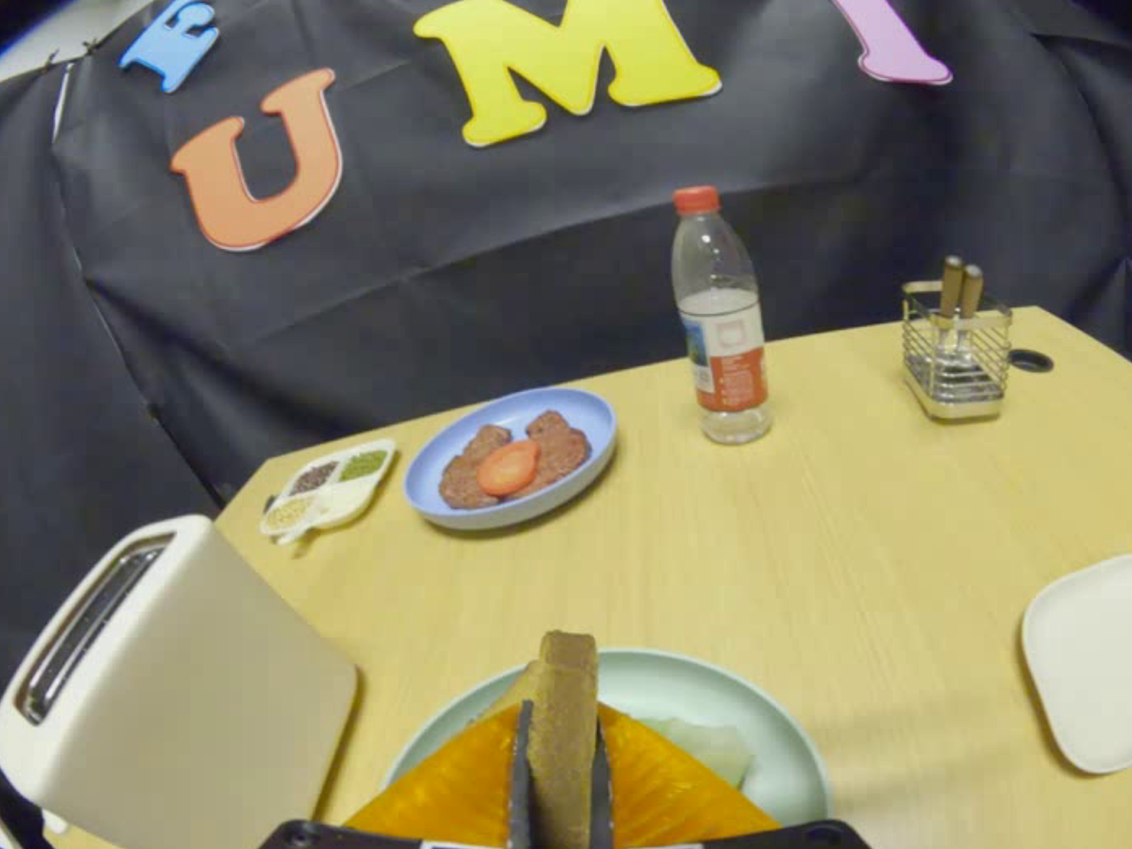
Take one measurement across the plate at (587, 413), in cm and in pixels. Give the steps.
Actual span ≈ 21.3 cm
Opposite edges: (411, 500), (615, 418)
Apparent span = sqrt((615 - 411)^2 + (500 - 418)^2) = 220 px
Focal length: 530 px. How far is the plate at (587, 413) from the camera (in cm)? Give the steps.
Depth = focal length * actual span / apparent span = 530 * 21.3 / 220 = 51.3 cm
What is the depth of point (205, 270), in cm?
64.3
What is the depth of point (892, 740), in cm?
18.1
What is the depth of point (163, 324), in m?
0.67
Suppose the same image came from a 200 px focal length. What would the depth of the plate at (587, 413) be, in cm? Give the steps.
Depth = focal length * actual span / apparent span = 200 * 21.3 / 220 = 19.4 cm
